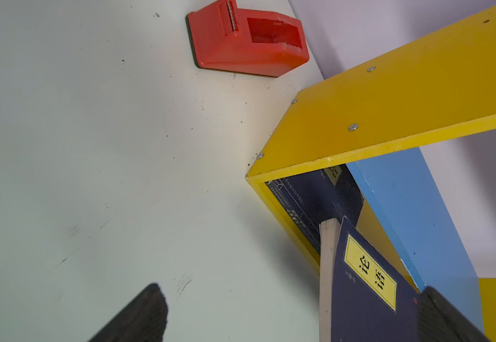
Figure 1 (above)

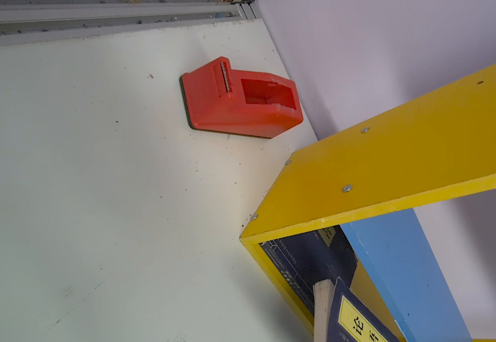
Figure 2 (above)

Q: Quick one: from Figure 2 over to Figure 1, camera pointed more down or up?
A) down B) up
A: A) down
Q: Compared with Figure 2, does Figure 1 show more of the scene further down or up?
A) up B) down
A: B) down
